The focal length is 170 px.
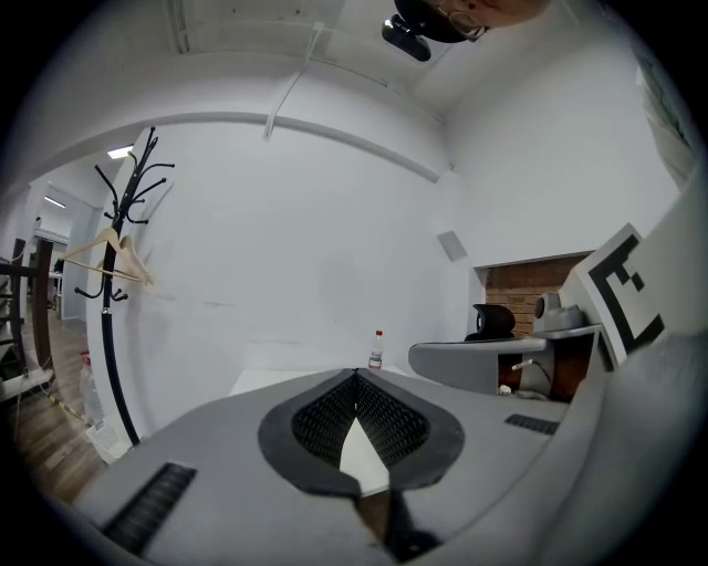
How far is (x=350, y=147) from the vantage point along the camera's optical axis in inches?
37.27

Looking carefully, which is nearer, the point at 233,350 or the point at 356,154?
the point at 233,350

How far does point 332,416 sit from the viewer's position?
0.078m

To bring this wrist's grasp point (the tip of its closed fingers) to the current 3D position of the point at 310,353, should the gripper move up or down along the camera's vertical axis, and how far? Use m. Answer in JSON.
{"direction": "down", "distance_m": 0.305}

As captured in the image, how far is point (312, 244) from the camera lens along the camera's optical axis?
32.44 inches

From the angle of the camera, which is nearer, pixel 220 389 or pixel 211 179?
pixel 220 389

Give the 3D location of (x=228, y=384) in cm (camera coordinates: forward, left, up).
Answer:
(62.0, 61.4, -50.0)

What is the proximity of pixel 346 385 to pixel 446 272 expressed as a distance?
126.7 centimetres

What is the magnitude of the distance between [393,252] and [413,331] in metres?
0.509

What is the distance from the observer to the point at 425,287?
106.1cm

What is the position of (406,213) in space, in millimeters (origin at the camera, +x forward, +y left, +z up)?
(1055, -348, 458)

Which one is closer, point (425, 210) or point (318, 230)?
point (318, 230)

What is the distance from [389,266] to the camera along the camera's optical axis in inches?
38.32

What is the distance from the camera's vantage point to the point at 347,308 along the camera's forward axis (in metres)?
0.865

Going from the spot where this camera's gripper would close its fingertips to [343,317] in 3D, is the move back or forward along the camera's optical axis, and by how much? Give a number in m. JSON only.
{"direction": "forward", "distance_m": 0.743}

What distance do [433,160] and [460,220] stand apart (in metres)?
0.589

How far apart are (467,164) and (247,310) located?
1879 mm

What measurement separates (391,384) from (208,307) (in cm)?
89.3

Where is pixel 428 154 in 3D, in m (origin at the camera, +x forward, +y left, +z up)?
(1.134, -0.618, 1.072)

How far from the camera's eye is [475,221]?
104.9 centimetres

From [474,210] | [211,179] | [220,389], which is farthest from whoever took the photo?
[474,210]

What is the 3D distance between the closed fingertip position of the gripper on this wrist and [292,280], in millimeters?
740

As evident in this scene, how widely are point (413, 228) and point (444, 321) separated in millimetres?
697

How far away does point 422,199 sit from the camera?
112.6 cm

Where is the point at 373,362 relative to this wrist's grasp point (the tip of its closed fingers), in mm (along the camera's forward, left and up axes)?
(675, -84, -351)

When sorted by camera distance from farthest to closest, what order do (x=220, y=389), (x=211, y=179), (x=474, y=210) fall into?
(x=474, y=210) > (x=211, y=179) > (x=220, y=389)

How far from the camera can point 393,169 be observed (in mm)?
1056
